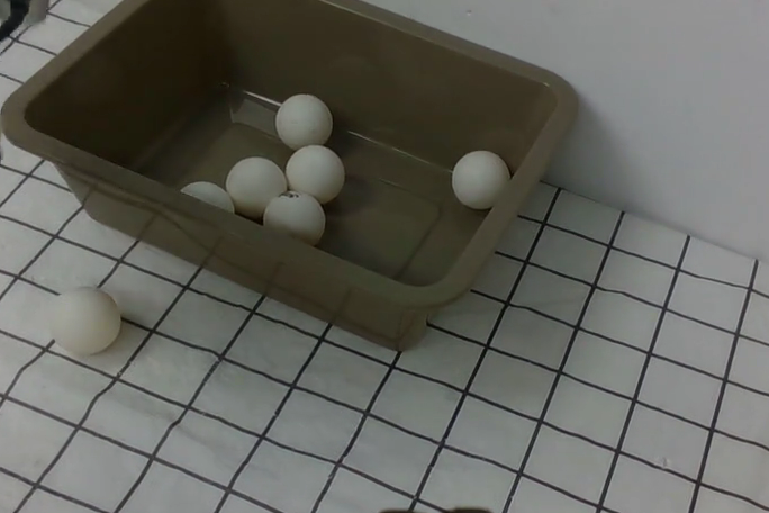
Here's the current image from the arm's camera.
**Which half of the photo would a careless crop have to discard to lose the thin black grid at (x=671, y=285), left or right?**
right

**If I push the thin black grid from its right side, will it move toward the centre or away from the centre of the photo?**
toward the centre

